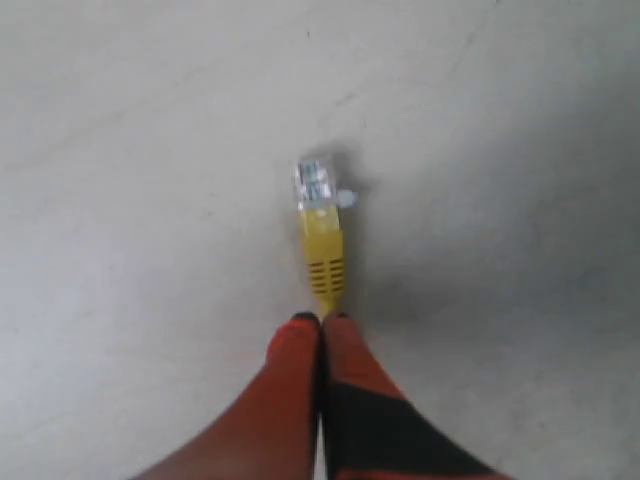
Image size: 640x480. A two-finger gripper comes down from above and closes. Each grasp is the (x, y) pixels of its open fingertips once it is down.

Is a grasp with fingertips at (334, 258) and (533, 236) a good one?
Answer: No

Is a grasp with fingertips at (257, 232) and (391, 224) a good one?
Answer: Yes

